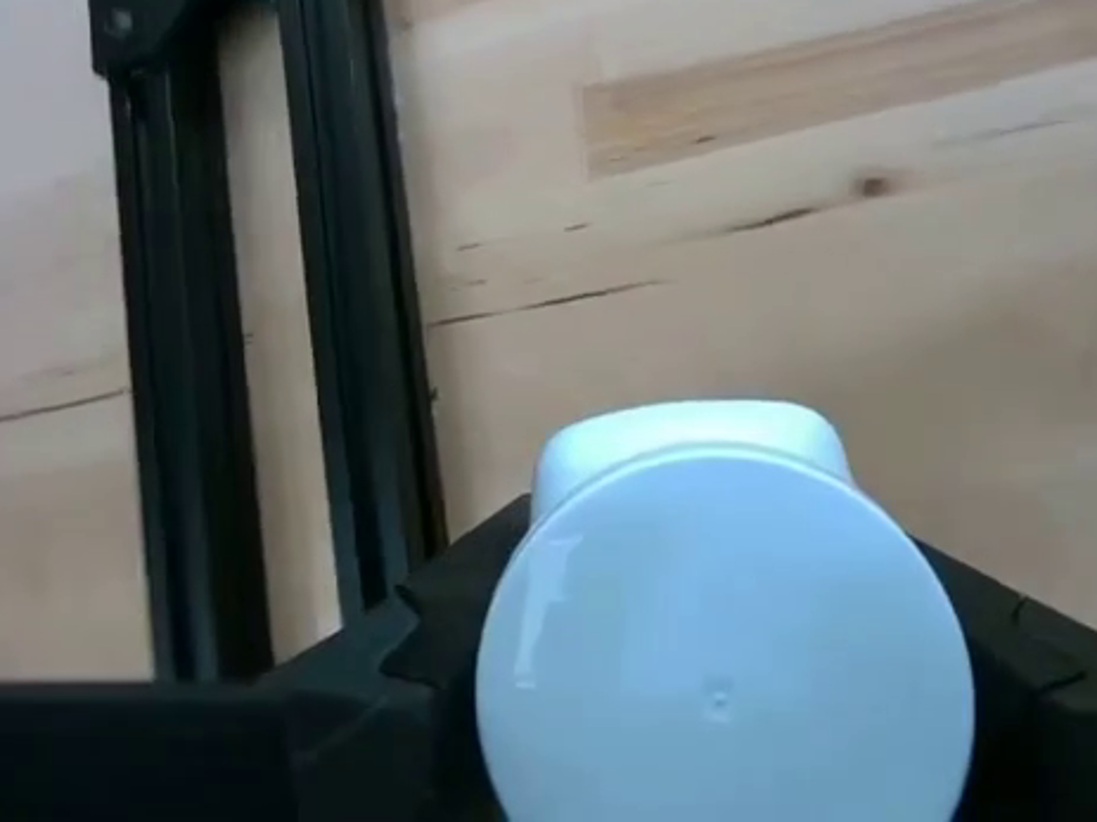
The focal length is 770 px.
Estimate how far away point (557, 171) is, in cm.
19.4
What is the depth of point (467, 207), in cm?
19.9
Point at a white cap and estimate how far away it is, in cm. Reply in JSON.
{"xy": [728, 681], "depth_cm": 6.0}
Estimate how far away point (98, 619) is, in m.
0.218
